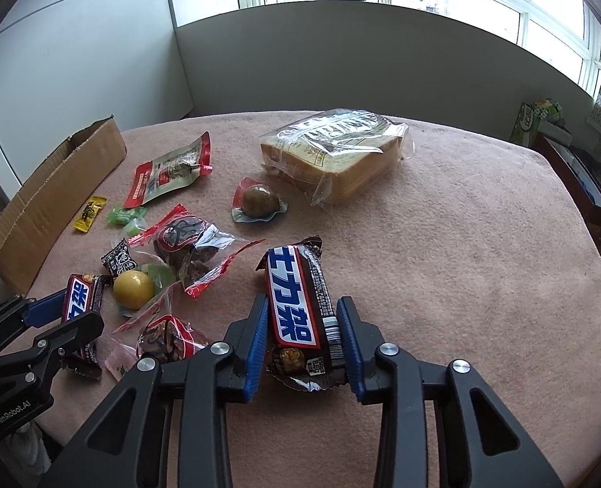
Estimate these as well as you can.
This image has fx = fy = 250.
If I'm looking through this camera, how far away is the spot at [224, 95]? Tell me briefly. The z-distance from the camera to the spot at [224, 95] is 66.7 centimetres.
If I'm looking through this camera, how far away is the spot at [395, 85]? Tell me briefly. The z-distance from the camera to the spot at [395, 85] is 55.8 centimetres.
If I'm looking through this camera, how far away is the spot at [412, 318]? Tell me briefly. The z-distance from the camera to the spot at [412, 318] is 12.0 centimetres.
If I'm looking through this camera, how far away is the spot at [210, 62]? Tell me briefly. The z-distance from the camera to the spot at [210, 62] is 57.5 centimetres.
